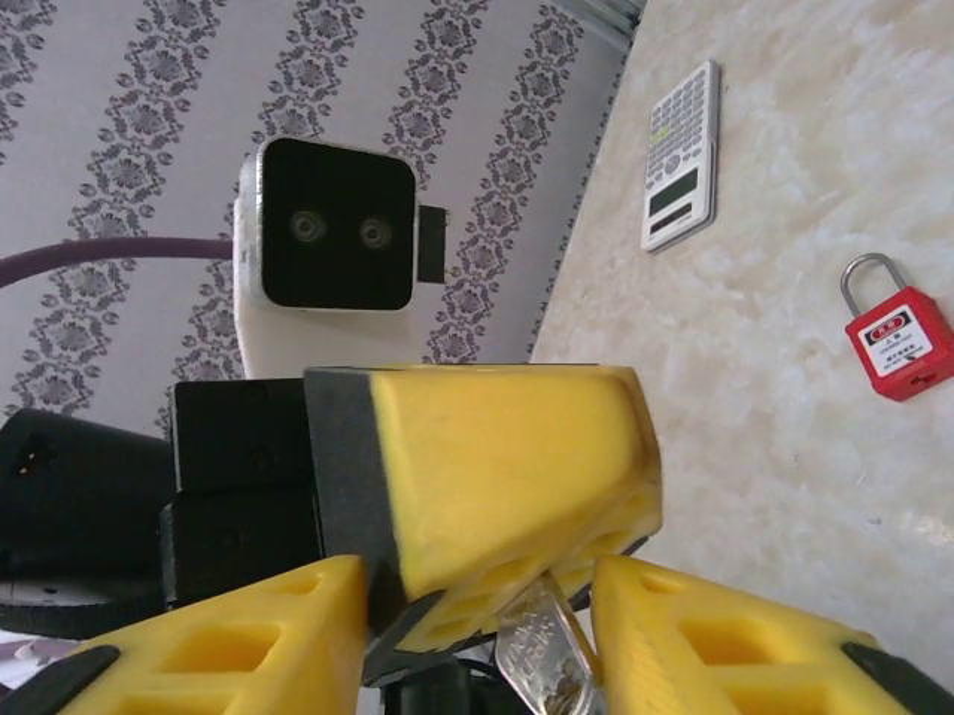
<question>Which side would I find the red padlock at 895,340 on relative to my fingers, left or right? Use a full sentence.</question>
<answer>For alignment with the red padlock at 895,340, the direction of travel is right.</answer>
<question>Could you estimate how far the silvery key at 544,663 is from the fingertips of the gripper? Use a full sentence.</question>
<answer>Right now, the silvery key at 544,663 is 1.9 cm from the gripper tips.</answer>
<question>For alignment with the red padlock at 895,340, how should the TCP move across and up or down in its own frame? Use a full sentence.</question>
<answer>Aligning the claw with the red padlock at 895,340 in the tool frame takes 21.3 cm to the right and 4.5 cm down.</answer>
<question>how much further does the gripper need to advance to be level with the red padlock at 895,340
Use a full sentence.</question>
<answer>To be level with the red padlock at 895,340, the gripper must still advance 20.1 cm.</answer>
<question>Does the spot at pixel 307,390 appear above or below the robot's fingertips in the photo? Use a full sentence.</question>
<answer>The spot at pixel 307,390 appears above the robot's fingertips in the photo.</answer>
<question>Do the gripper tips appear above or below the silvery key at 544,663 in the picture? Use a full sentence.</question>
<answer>The gripper tips appear above the silvery key at 544,663 in the picture.</answer>
